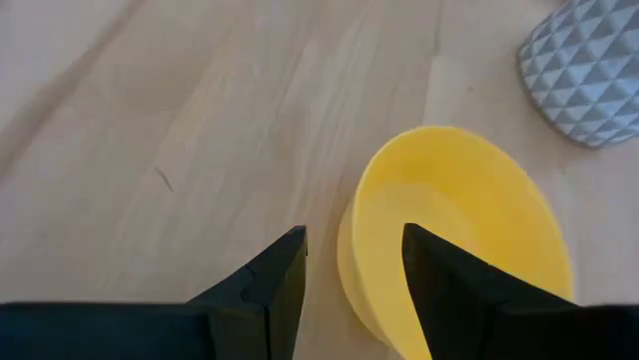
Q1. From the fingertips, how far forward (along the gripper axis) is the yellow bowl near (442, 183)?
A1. 8.5 cm

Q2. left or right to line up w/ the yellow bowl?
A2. right

